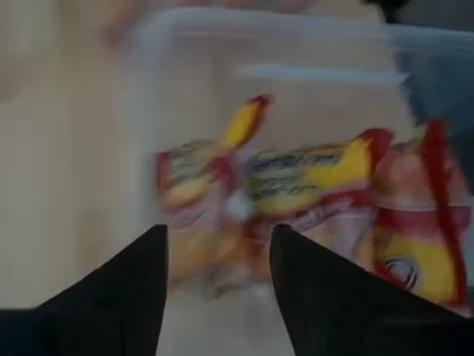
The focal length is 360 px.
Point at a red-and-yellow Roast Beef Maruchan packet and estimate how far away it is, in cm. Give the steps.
Location: (420, 193)
Edge pixels: (376, 218), (469, 216)
Size in pixels = √((469 − 376)² + (218 − 216)²) = 93 px
Actual size ≈ 5.7 cm
Distance from the camera = focal length × actual size / size in pixels = 360 × 5.7 / 93 = 22.1 cm
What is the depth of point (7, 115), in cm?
29.7
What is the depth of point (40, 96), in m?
0.304
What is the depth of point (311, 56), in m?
0.355
